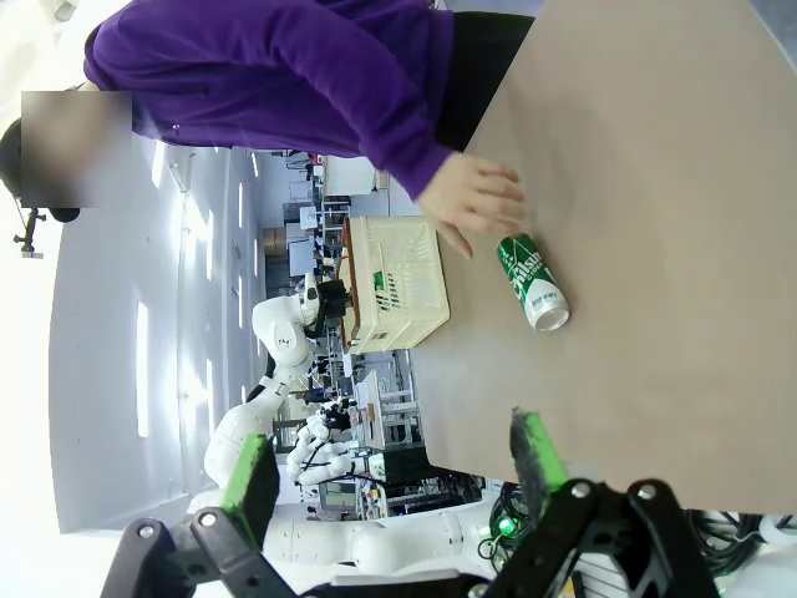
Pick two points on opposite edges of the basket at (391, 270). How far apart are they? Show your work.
True span ≈ 21.1 cm
Opposite edges: (347, 286), (443, 279)
Span in pixels = √((443 − 347)² + (286 − 279)²) = 96 px
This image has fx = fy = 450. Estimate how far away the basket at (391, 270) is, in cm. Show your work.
Depth = focal length × true span / span in pixels = 450 × 21.1 / 96 = 98.9 cm
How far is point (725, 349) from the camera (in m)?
0.290
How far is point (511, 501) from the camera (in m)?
0.940
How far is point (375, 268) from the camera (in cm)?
95.3
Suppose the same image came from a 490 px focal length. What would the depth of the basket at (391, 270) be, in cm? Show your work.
Depth = focal length × true span / span in pixels = 490 × 21.1 / 96 = 107.7 cm
